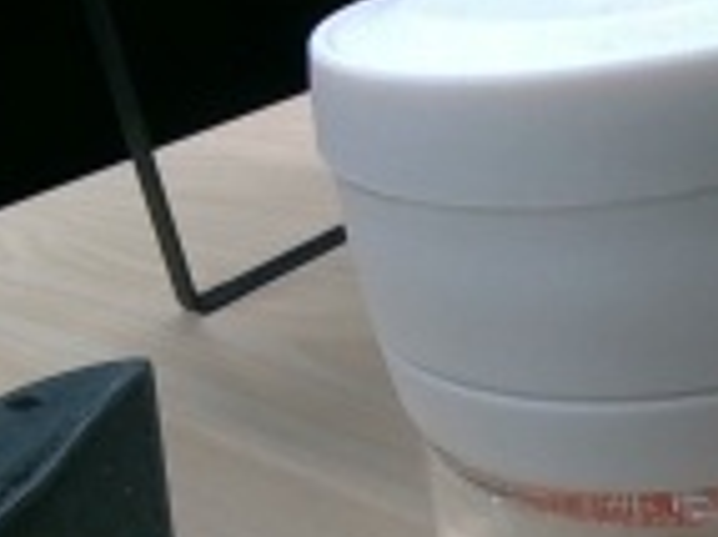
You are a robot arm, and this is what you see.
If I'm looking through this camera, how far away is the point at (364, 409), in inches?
13.2in.
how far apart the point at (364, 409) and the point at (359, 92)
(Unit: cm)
25.1cm.
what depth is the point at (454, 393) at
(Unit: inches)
3.8in.
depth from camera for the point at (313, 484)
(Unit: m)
0.302m.
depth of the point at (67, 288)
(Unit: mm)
488mm.
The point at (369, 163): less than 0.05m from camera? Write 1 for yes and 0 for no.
0
